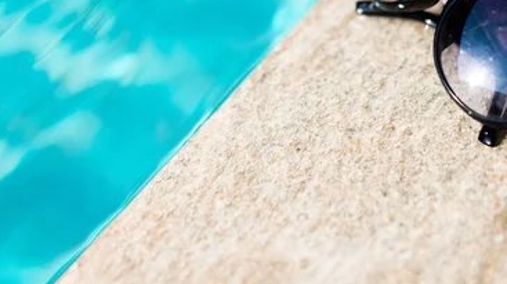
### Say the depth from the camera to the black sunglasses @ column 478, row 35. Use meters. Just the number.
0.430

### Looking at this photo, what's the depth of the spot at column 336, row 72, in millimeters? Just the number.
476

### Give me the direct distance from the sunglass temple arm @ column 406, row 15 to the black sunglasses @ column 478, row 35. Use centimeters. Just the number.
6.7

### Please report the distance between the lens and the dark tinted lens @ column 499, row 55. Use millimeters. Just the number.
421

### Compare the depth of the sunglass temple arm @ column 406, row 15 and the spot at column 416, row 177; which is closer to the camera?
spot at column 416, row 177

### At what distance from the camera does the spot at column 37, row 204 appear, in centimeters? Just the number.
46.5

